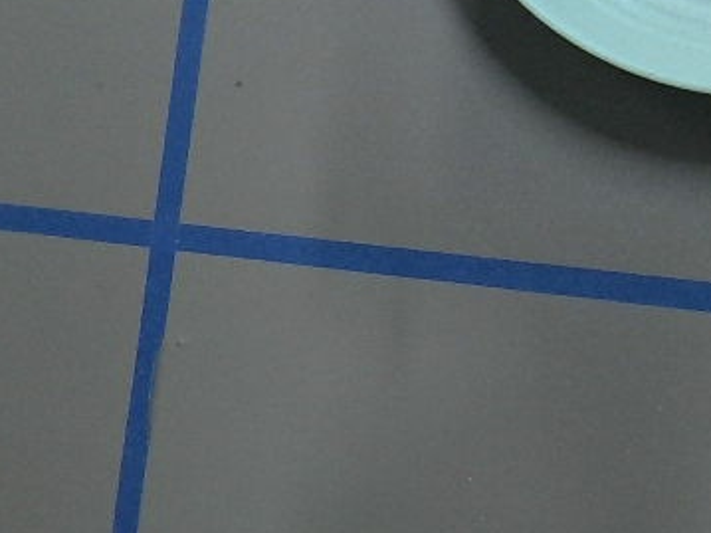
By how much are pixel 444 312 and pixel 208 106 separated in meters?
0.12

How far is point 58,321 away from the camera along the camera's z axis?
1.171ft

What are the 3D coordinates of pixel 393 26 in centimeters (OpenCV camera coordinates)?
(1.4, -8.5, 33.2)

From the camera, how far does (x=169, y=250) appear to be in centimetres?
34.8

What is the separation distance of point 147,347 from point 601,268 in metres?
0.17

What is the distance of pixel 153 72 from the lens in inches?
13.97

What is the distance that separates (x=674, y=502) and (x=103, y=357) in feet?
0.70

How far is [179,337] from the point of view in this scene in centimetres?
34.4

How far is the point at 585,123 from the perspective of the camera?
1.024 feet

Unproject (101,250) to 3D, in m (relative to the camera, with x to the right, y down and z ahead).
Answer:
(-0.094, -0.005, 0.354)

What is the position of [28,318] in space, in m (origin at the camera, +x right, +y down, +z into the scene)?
(-0.123, 0.020, 0.360)

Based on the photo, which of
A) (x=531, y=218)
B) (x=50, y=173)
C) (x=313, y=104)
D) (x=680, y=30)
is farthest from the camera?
(x=50, y=173)

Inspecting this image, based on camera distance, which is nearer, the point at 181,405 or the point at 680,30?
the point at 680,30

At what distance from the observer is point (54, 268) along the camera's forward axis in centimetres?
35.9

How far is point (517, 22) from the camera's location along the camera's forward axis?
12.64 inches

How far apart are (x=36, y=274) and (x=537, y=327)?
0.622 feet

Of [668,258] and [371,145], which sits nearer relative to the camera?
[668,258]

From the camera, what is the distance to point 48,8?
0.37m

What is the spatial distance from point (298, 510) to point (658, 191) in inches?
6.66

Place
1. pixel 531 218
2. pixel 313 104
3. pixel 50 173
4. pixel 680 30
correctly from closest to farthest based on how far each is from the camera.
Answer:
pixel 680 30
pixel 531 218
pixel 313 104
pixel 50 173

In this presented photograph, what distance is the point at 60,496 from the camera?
35.1cm

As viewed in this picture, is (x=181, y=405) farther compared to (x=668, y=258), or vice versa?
(x=181, y=405)

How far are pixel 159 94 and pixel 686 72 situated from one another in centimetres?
18.9
